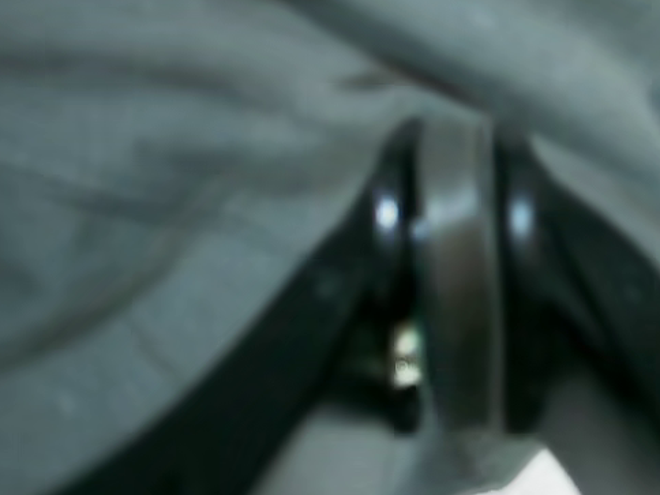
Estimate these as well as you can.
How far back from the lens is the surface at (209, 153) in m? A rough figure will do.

0.15 m.

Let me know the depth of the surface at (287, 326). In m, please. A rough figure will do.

0.08 m.

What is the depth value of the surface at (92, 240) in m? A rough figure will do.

0.16 m.

